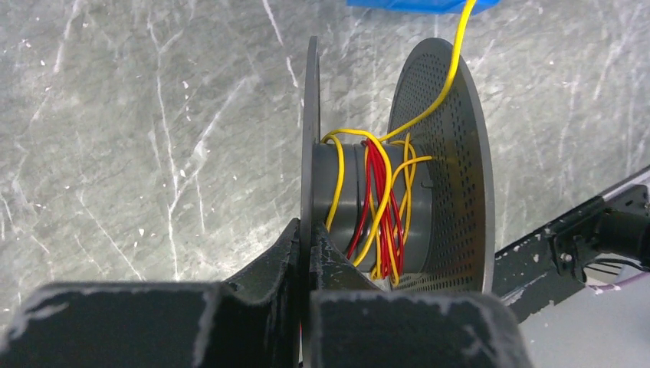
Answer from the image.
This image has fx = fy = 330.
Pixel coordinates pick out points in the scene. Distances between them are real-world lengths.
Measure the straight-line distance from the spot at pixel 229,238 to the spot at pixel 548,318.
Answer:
48.2 centimeters
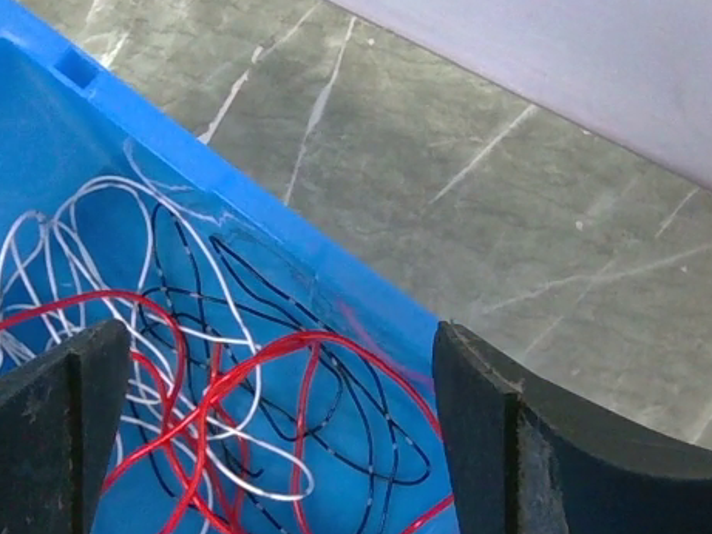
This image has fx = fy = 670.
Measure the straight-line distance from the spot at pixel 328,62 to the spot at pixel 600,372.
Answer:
18.2 centimeters
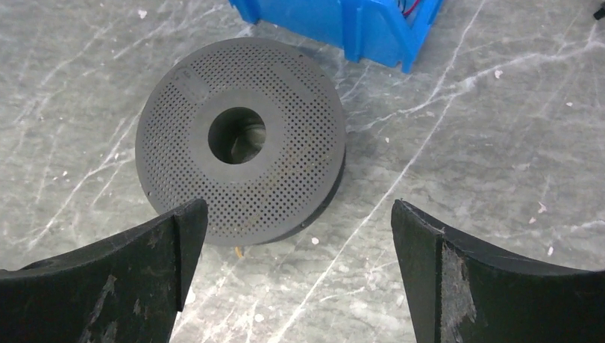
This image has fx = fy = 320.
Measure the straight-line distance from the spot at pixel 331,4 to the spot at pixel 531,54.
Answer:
23.0 centimeters
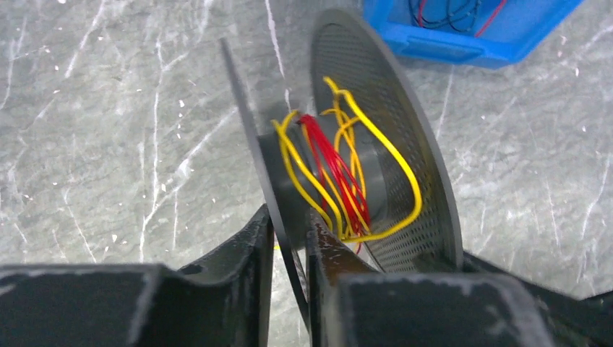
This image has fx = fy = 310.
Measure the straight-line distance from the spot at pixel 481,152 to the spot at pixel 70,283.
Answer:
38.9 centimeters
